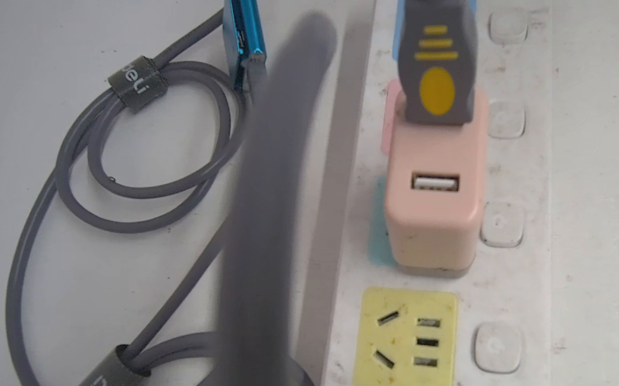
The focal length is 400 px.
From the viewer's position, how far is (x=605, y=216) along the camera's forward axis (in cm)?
15.0

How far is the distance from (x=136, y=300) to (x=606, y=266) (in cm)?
21.4

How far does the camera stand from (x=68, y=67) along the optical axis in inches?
11.36

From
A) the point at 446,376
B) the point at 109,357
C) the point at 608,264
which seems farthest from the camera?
the point at 109,357

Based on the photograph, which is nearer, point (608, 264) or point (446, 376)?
point (446, 376)

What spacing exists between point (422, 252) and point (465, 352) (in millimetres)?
35

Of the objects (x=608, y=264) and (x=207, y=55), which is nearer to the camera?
(x=608, y=264)

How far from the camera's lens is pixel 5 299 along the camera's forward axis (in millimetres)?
231

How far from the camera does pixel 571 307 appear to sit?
0.457 feet

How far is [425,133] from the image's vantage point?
0.114 meters

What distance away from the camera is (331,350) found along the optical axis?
0.131 meters

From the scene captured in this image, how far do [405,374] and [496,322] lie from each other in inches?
1.38

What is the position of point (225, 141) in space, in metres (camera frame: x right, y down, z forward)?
(-0.039, -0.022, 0.222)

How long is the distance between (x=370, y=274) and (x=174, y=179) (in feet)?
0.429

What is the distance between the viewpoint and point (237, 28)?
21.6cm

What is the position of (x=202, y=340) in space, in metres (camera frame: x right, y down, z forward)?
(-0.046, 0.062, 0.179)

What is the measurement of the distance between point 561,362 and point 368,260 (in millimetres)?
85

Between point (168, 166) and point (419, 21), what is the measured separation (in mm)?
170

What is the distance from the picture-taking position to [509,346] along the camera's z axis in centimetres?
11.5

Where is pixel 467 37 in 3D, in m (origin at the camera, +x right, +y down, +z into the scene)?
(0.038, -0.034, 0.095)

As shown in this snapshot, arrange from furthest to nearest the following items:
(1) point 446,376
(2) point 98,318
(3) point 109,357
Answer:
(2) point 98,318 → (3) point 109,357 → (1) point 446,376

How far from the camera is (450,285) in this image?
0.425 feet

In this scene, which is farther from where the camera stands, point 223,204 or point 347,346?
point 223,204
